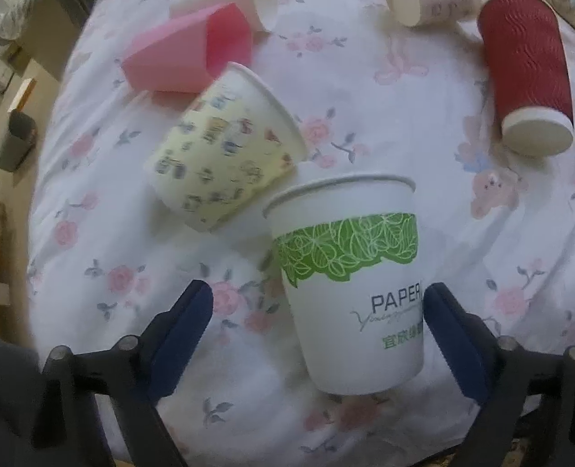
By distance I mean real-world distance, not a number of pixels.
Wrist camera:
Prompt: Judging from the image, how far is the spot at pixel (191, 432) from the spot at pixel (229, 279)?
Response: 10.0 centimetres

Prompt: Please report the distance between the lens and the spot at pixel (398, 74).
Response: 17.6 centimetres

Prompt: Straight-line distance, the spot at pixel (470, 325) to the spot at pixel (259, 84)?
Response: 12.7 centimetres

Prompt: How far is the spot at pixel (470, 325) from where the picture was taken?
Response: 7.2 centimetres

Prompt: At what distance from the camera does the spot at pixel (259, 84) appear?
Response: 11.3 centimetres

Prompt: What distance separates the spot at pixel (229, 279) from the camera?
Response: 15.6 centimetres

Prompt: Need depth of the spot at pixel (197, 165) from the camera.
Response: 11.9 centimetres

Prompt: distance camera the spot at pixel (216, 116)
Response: 11.6 centimetres

